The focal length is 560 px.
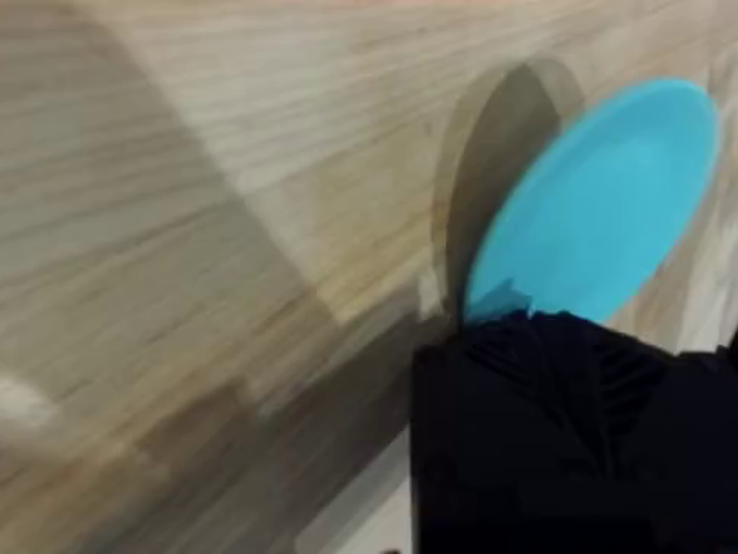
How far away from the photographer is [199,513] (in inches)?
4.86

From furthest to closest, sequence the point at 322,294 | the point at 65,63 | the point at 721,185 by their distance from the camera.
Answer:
the point at 721,185 → the point at 322,294 → the point at 65,63

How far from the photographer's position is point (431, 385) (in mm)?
152

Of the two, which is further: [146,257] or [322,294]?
[322,294]

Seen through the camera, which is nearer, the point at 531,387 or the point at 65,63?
the point at 65,63

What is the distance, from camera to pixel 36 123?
8.4cm

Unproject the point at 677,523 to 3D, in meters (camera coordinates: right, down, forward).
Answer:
(0.056, 0.045, 0.098)

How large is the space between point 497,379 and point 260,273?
74 millimetres

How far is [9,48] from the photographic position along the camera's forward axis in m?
0.079

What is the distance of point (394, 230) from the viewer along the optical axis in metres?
0.151

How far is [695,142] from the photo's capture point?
0.184 metres

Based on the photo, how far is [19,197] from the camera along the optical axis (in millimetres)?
84

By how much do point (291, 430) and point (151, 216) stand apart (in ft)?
0.214

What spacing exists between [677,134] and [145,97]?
0.164 m

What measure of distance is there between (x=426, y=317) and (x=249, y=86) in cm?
8.9

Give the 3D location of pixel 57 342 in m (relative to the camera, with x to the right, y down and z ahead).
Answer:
(-0.050, 0.011, 0.093)

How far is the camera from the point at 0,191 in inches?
3.25

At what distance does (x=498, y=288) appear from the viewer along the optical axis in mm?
182

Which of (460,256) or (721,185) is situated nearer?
(460,256)

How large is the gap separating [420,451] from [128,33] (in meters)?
0.103

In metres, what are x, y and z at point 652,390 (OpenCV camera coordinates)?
(0.076, 0.030, 0.147)

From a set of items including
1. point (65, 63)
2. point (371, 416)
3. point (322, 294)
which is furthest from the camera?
point (371, 416)

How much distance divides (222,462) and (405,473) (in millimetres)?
80
